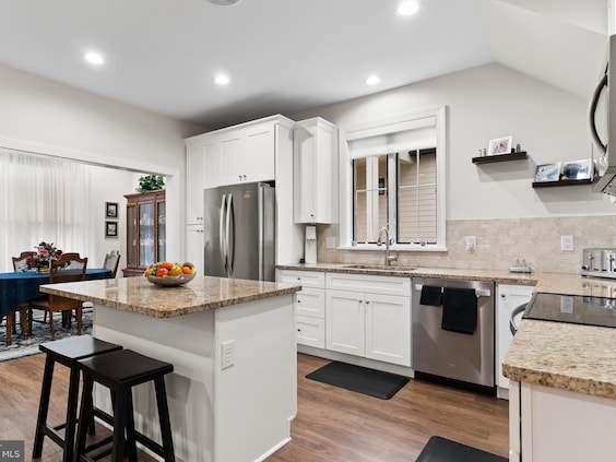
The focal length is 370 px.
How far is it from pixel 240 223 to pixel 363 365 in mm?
1860

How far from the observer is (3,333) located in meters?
4.52

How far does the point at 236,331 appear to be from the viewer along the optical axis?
1832 mm

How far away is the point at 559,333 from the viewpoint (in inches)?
42.2

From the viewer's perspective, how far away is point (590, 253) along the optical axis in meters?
2.67

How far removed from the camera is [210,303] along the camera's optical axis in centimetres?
165

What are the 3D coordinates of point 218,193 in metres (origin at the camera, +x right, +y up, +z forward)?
(-1.00, 0.42, 4.14)

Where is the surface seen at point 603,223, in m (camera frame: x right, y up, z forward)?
(2.21, 0.06, 2.84)

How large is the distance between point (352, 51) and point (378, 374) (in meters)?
2.73

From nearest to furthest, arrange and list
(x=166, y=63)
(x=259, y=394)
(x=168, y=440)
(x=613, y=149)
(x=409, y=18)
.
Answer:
(x=613, y=149) → (x=168, y=440) → (x=259, y=394) → (x=409, y=18) → (x=166, y=63)

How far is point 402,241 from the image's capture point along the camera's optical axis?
12.7 feet

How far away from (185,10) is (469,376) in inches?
130

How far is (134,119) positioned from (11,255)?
3.36 metres

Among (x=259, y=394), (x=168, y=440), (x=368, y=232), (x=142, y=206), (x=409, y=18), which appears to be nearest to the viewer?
(x=168, y=440)

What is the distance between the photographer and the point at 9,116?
3.24 m

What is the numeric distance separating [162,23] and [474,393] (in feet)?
11.7

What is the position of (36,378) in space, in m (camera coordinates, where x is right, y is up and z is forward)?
(-2.31, -1.25, 3.09)

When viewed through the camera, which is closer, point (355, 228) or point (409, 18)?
point (409, 18)

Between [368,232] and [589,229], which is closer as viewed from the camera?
[589,229]

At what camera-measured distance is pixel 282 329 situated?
2.14m

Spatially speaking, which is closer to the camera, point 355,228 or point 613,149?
point 613,149

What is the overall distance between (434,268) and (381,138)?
1.47 meters

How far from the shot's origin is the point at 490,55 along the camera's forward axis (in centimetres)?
315
